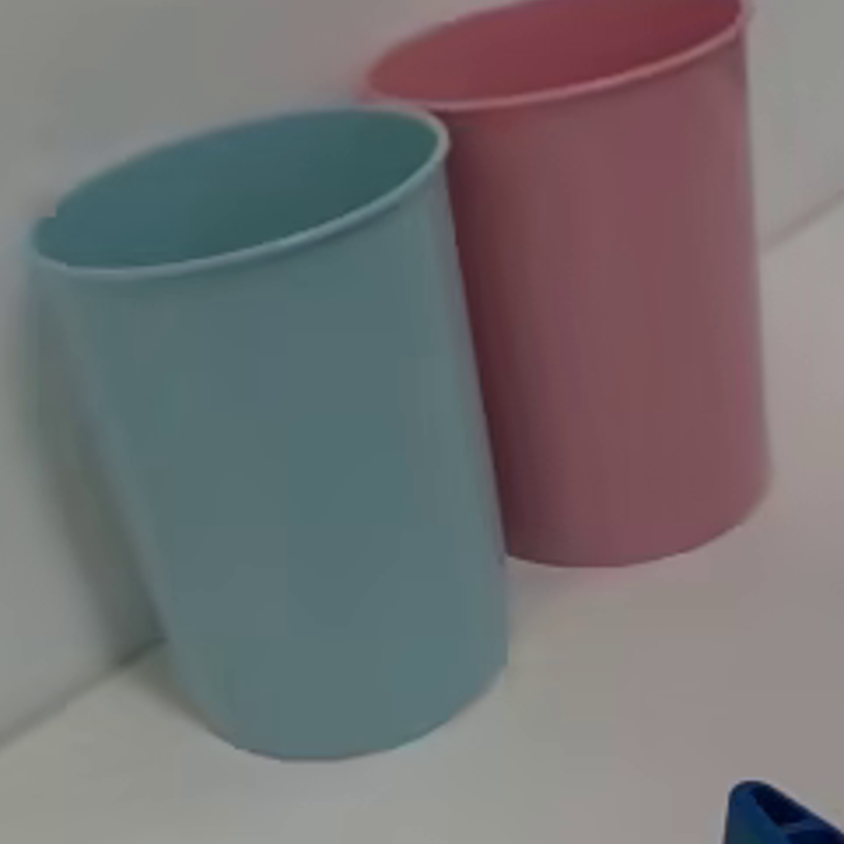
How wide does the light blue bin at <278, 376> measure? 14 cm
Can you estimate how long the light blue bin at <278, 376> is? 27 cm
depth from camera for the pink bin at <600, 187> 54 cm
